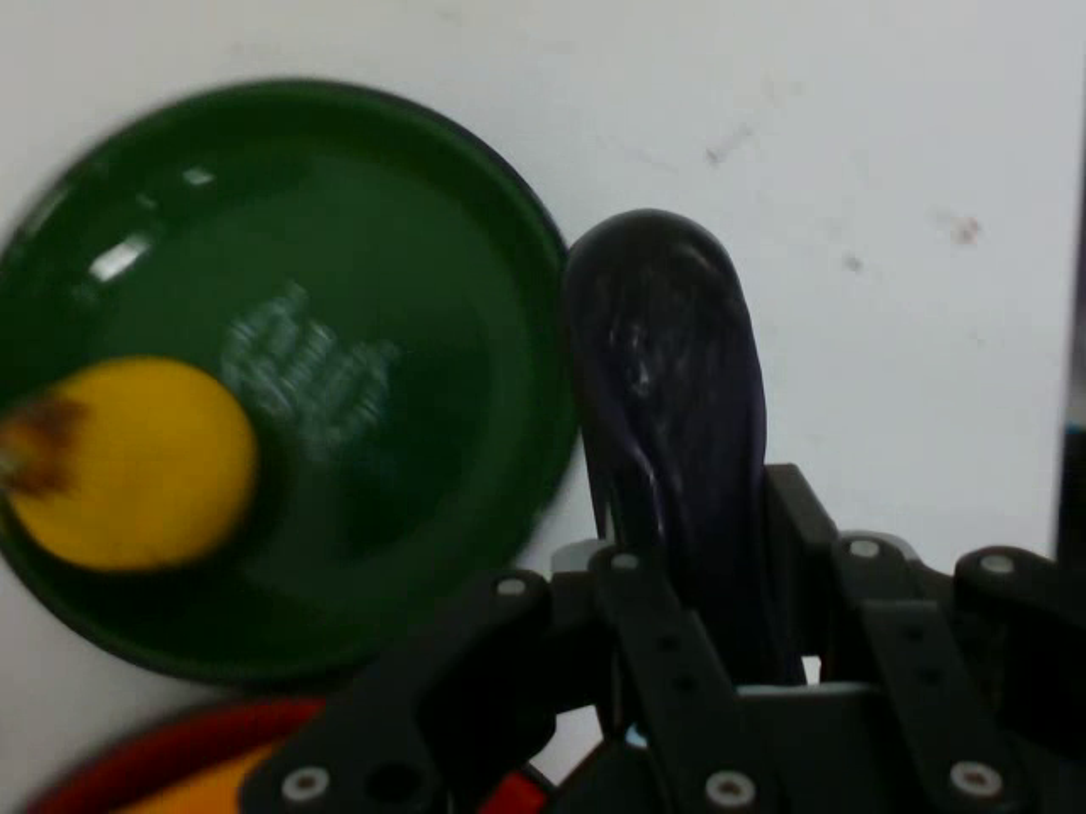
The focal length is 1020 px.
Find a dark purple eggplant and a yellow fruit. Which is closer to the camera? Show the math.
Dark purple eggplant: pixel (666, 407), depth ≈ 18.3 cm
Yellow fruit: pixel (134, 462), depth ≈ 31.1 cm
Comparison: 18.3 < 31.1
Closer: dark purple eggplant
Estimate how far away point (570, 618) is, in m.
0.147
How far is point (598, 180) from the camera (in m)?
0.395
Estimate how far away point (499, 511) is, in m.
0.362
